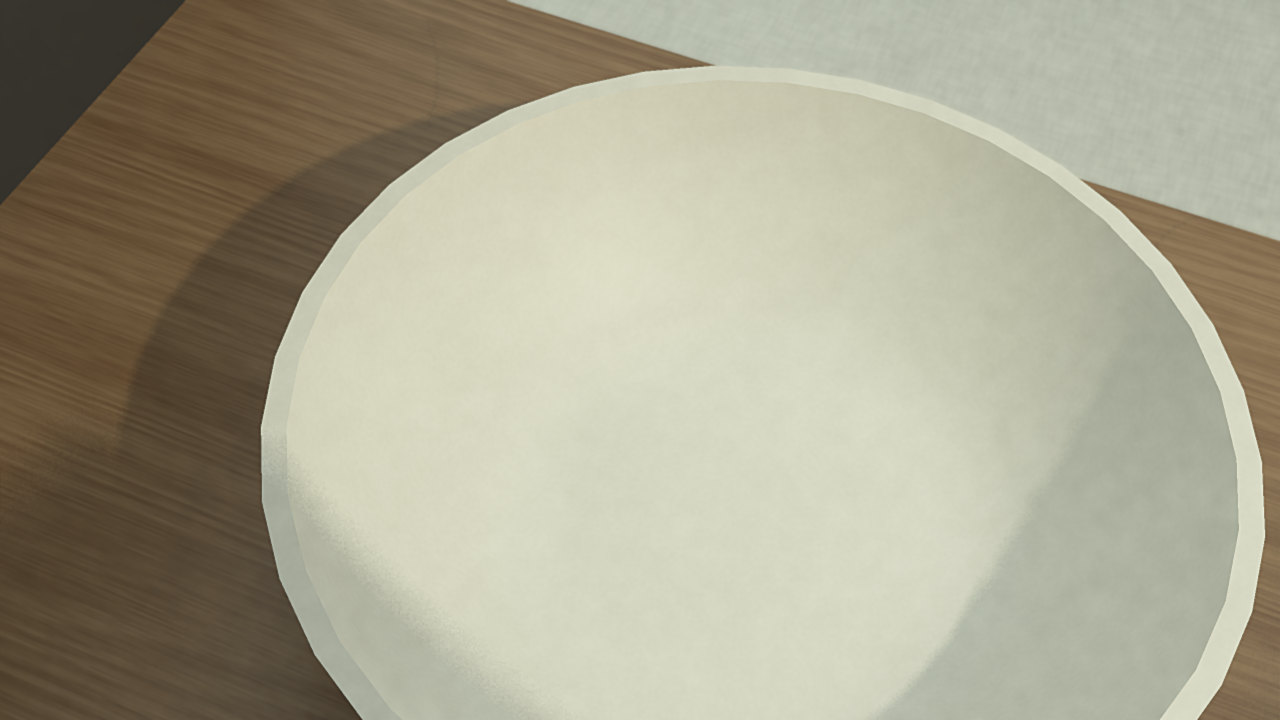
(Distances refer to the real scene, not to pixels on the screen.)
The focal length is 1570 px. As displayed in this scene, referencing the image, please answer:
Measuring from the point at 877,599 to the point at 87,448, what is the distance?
0.370 feet

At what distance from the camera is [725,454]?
0.727 ft

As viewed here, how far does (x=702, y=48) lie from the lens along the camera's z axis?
1.619 m

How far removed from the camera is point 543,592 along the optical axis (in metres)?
0.208

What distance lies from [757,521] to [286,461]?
0.066 m

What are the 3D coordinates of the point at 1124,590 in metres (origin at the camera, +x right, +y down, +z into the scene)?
(0.060, 0.029, 0.196)

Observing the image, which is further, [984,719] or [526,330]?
[526,330]

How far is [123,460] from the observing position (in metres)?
0.223

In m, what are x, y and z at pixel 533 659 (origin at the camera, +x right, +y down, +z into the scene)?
(-0.014, 0.038, 0.200)

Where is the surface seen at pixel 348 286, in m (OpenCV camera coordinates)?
(-0.038, -0.010, 0.204)

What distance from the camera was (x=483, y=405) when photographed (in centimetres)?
22.0

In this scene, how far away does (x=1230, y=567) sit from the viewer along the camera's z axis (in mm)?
181

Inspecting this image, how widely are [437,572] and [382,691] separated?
1.29 inches

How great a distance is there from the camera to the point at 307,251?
0.247 meters

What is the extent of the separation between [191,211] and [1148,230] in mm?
154

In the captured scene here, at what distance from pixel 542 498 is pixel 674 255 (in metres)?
0.043

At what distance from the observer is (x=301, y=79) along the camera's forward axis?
0.269 metres

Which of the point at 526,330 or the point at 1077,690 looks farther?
the point at 526,330

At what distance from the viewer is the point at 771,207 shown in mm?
233

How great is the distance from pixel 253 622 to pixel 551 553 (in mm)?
40
